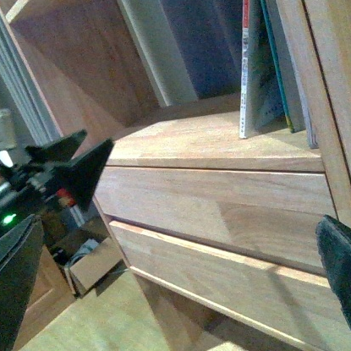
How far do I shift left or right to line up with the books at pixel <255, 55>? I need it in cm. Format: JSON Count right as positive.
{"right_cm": 12.0}
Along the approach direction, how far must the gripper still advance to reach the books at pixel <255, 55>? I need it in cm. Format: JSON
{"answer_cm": 33.7}
